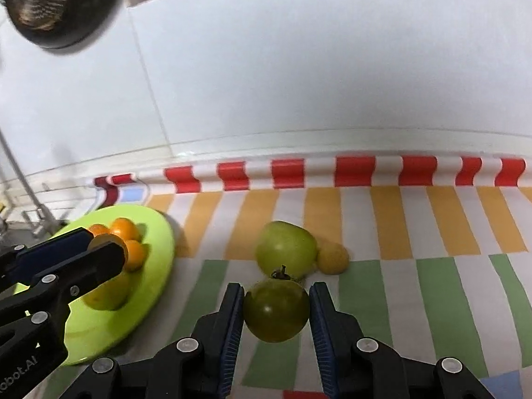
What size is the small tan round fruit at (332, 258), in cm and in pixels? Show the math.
Real size ≈ 2.5 cm
Endpoints: (329, 274), (337, 243)
Size in the image = √((337 - 329)² + (274 - 243)²) = 32 px
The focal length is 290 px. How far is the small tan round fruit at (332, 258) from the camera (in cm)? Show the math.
Distance from the camera = focal length · real size / size in the image = 290 · 2.5 / 32 = 22.7 cm
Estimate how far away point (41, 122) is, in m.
0.333
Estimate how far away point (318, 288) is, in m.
0.109
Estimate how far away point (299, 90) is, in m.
0.279
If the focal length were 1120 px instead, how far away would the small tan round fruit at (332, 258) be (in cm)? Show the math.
Distance from the camera = focal length · real size / size in the image = 1120 · 2.5 / 32 = 87.5 cm
